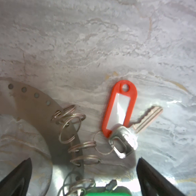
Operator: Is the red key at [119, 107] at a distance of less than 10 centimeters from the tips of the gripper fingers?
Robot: yes
